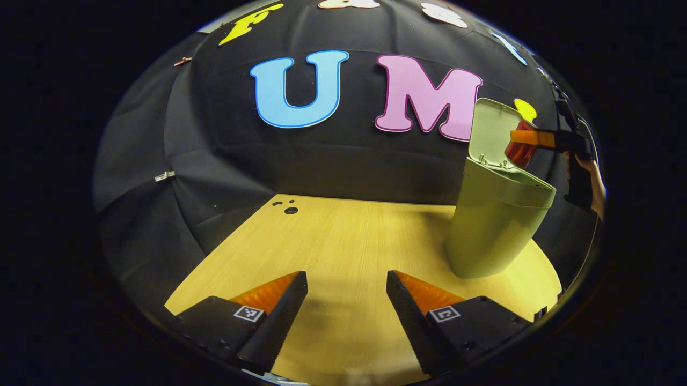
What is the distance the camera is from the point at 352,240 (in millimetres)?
489

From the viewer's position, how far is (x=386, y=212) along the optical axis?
0.641 meters

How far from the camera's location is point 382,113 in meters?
0.456

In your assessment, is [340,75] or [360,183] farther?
[360,183]

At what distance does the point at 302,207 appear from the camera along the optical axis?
666 mm

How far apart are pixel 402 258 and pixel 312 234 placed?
0.903 feet

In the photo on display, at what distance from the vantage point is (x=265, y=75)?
396mm

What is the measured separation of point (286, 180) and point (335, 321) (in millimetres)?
585

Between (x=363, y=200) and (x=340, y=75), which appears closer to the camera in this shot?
(x=340, y=75)

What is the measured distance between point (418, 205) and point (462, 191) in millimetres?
322

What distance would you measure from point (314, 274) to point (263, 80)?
0.694m

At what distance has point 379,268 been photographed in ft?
1.267

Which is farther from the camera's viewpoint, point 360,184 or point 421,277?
point 360,184

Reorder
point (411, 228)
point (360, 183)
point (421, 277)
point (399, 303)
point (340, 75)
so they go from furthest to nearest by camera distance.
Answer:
point (360, 183)
point (411, 228)
point (340, 75)
point (421, 277)
point (399, 303)

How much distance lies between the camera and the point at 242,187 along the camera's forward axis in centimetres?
70.1

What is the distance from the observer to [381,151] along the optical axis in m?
0.536

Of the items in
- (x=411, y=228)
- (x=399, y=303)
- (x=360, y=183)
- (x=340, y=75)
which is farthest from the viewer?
(x=360, y=183)

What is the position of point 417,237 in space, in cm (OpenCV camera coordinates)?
(23.0, 14.4, 49.7)

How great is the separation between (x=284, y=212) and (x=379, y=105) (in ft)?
1.765

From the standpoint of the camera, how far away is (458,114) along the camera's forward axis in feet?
1.324

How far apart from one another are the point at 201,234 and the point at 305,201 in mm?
559

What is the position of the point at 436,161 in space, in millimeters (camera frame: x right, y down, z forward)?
(314, -140, 516)

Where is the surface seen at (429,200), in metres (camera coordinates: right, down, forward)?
(0.331, 0.011, 0.617)
